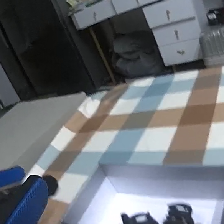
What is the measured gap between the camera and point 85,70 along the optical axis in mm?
2002

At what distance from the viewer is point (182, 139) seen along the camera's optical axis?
0.368 m

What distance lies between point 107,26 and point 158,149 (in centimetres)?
191.3

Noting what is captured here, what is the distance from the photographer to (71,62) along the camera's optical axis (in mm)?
2029

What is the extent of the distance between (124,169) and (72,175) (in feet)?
0.553

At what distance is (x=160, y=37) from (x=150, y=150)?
4.347 feet

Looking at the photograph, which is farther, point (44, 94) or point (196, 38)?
point (44, 94)

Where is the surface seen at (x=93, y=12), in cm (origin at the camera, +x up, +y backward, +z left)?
(73.4, -165.4, 15.3)

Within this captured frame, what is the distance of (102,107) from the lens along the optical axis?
0.608 meters

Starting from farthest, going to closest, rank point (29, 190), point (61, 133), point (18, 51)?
point (18, 51) > point (61, 133) > point (29, 190)

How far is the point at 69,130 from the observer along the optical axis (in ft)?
1.851

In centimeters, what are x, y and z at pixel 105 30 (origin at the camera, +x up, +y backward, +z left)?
(73.7, -206.6, 7.1)

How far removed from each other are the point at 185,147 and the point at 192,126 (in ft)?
0.173

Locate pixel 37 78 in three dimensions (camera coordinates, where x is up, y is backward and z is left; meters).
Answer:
(0.352, -2.432, 0.801)

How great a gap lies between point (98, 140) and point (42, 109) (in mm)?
270

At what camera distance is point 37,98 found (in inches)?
103.50

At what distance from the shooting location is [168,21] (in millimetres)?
1439

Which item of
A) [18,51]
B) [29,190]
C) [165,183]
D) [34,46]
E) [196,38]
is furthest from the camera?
[18,51]

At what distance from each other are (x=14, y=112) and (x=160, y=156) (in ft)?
2.049

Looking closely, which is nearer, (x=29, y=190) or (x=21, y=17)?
(x=29, y=190)

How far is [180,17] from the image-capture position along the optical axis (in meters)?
1.385

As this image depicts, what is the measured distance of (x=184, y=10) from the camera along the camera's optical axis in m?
1.348
